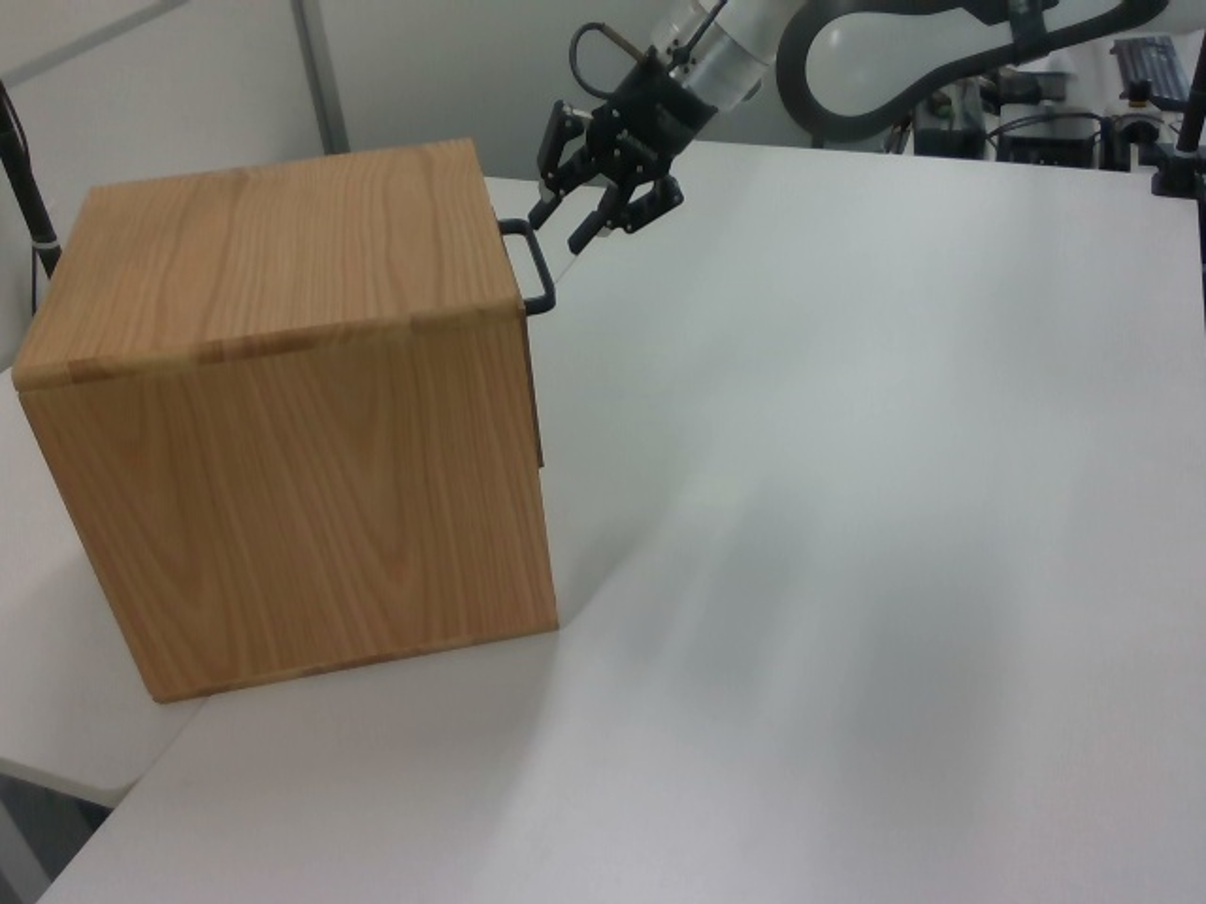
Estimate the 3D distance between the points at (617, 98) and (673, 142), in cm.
5.7
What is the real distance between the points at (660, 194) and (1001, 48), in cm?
31.2
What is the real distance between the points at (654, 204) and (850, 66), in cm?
25.6
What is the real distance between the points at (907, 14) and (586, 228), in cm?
33.9
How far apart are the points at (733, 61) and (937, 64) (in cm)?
16.6
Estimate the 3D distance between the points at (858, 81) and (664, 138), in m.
0.191
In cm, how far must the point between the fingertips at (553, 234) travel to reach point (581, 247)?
2.7
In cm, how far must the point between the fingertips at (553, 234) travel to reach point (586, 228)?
3.0
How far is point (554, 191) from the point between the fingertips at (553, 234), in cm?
5.3
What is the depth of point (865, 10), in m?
0.764
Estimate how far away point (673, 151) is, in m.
0.931
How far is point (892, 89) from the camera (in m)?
0.774
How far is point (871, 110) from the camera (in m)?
0.782
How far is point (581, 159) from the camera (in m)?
0.972
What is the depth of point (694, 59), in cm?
87.4
